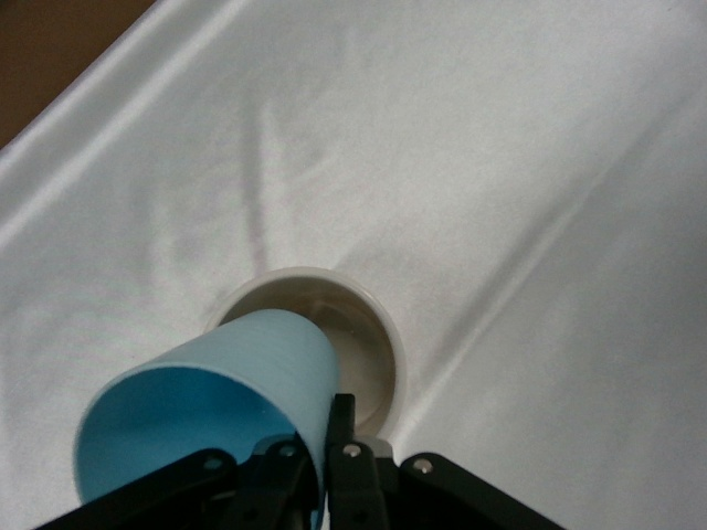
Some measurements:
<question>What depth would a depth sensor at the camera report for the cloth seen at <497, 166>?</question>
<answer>The camera sees the cloth seen at <497, 166> at a depth of 28.6 cm.</answer>
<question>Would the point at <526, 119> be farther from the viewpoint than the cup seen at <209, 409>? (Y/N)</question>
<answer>Y.</answer>
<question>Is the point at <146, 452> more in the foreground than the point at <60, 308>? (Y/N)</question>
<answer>Y.</answer>
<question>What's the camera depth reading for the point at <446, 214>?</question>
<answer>The camera's distance to the point at <446, 214> comes out to 28.3 cm.</answer>
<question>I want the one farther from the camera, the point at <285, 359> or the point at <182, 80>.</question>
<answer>As for the point at <285, 359> and the point at <182, 80>, the farther away is the point at <182, 80>.</answer>
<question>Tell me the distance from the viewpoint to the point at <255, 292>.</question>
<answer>Relative to the camera, the point at <255, 292> sits at a depth of 20.0 cm.</answer>
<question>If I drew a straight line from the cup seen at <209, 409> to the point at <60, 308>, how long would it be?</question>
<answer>The segment joining the cup seen at <209, 409> and the point at <60, 308> has a length of 17.5 cm.</answer>
